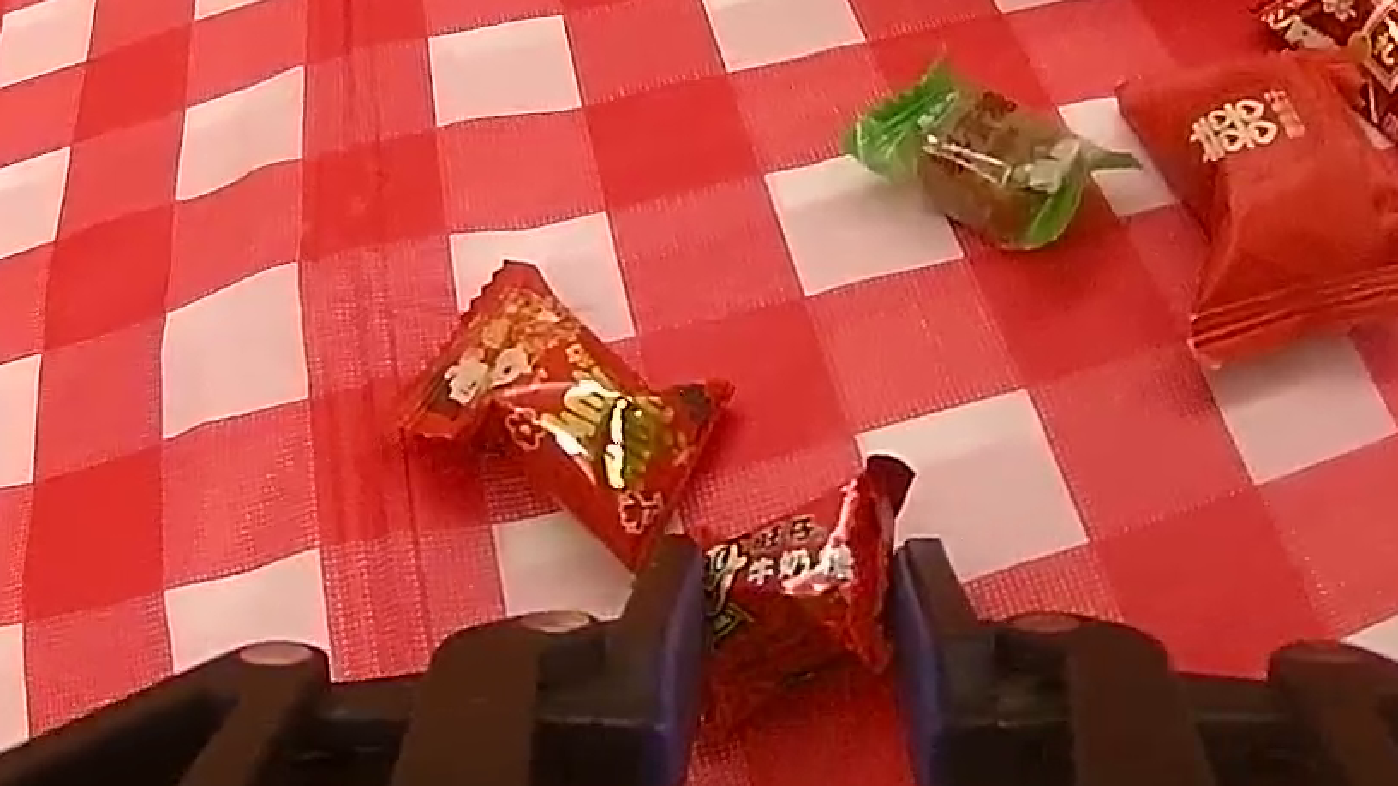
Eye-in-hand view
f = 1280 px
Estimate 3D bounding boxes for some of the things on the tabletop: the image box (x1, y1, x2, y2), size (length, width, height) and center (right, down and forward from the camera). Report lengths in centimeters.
red snack packet: [403, 262, 732, 569]; [4.2, 2.9, 1.8]; [-1.9, 0.3, 19.0] cm

